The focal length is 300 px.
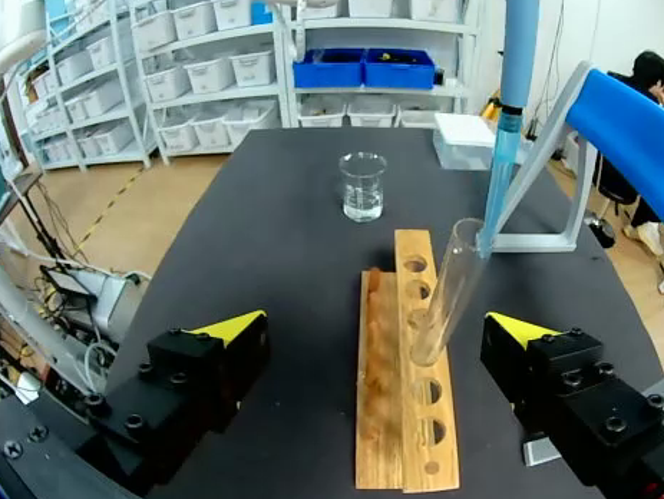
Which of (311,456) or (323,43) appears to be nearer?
(311,456)

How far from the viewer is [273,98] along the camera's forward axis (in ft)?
6.666

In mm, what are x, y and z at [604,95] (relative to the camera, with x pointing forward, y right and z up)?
(162, 244, 133)

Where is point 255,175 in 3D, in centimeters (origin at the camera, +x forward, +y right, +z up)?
(55.5, -14.8, 13.7)

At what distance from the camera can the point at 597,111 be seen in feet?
0.572

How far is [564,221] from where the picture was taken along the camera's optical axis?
398 millimetres

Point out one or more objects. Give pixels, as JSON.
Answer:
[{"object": "clear glass test tube", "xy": [439, 291]}]

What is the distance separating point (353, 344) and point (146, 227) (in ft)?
6.084

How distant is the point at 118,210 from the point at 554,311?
2.467m

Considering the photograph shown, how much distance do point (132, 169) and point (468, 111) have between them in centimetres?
278.2

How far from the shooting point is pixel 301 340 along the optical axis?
0.318m

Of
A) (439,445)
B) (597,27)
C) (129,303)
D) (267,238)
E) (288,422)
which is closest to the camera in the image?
(439,445)

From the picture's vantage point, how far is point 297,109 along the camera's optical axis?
182.0cm

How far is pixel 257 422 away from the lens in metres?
0.256

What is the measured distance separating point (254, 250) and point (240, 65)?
1773 mm

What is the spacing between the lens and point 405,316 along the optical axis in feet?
0.759

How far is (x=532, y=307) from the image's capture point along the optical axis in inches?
11.96

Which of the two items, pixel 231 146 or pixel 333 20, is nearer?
pixel 333 20
